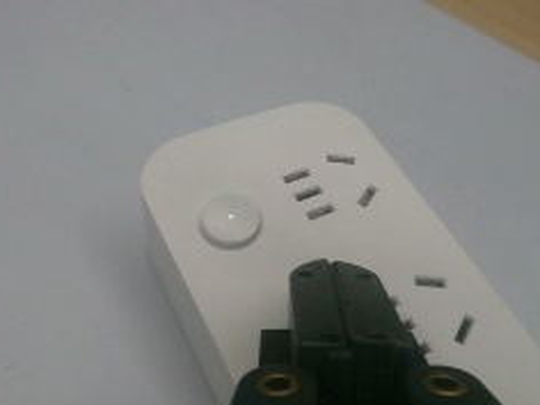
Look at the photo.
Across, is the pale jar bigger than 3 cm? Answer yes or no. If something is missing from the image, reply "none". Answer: none
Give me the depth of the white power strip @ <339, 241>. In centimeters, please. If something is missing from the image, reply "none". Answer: About 12.4 cm
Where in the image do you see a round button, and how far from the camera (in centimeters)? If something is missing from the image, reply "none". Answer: <232, 218>, 12.2 cm
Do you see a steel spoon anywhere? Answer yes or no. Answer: No
